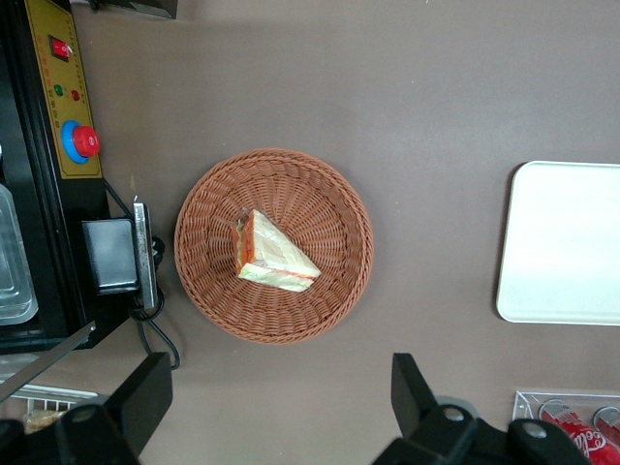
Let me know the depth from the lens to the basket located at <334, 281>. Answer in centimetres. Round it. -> Around 60 centimetres.
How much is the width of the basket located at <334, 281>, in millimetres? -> I'd put it at 289 millimetres.
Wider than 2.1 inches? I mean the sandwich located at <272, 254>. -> Yep
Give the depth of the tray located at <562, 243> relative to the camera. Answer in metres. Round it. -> 0.61 metres from the camera.
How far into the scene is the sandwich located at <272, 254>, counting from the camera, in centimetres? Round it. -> I'd estimate 50 centimetres.
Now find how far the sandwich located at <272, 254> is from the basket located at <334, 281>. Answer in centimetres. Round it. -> Best guess: 14 centimetres.
